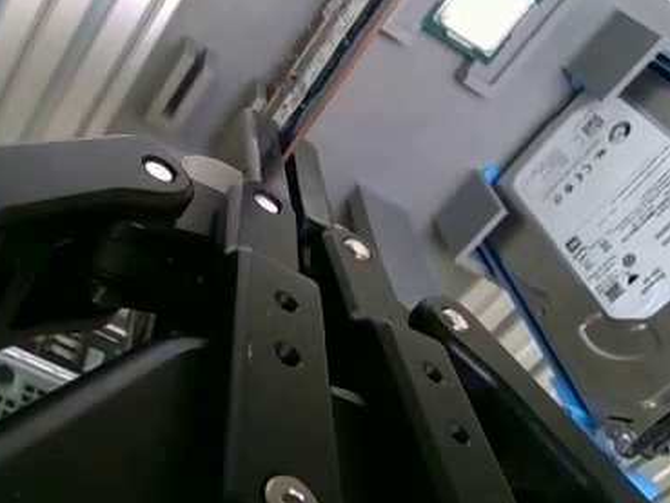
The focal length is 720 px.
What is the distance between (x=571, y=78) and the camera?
33.3 centimetres

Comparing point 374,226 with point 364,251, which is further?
point 374,226

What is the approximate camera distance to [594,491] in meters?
0.098

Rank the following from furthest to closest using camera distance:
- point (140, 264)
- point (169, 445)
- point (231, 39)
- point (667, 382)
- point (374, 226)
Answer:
point (374, 226), point (231, 39), point (667, 382), point (140, 264), point (169, 445)

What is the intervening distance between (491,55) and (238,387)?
268 millimetres

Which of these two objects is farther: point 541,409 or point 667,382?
point 667,382

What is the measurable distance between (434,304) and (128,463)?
0.066m

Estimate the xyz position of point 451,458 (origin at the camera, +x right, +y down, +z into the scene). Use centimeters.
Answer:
(1.2, 2.2, 8.1)

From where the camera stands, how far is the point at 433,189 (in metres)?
0.358

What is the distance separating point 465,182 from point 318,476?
0.297m

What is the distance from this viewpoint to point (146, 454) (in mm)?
70

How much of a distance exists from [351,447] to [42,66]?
0.896 feet

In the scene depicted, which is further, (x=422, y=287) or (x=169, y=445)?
(x=422, y=287)

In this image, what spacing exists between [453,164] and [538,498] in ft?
0.856

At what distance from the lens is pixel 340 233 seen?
0.128m

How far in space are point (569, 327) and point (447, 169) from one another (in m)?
0.101

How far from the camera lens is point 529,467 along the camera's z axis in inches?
4.15

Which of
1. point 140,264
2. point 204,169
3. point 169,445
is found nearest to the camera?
point 169,445

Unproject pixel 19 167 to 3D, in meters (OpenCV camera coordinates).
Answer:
(-0.040, -0.010, 0.086)

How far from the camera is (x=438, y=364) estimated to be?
0.331 feet

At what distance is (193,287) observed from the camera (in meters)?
0.108

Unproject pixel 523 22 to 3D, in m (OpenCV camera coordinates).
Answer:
(0.079, -0.096, 0.306)

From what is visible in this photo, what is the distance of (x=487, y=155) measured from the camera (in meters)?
0.351
